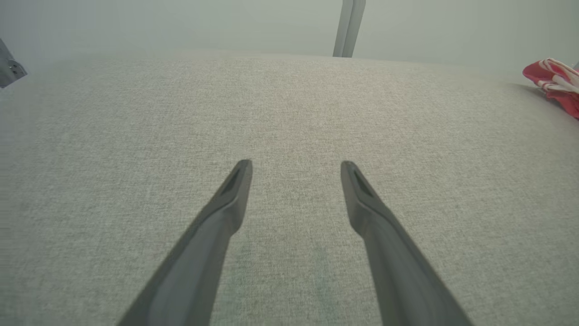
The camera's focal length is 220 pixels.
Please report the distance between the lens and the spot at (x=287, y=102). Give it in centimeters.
25.5
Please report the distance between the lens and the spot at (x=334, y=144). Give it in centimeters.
21.0
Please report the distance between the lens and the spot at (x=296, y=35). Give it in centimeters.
66.5
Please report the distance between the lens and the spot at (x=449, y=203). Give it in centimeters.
17.4
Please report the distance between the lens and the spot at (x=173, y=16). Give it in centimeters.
59.4
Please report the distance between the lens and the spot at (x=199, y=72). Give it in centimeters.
29.8
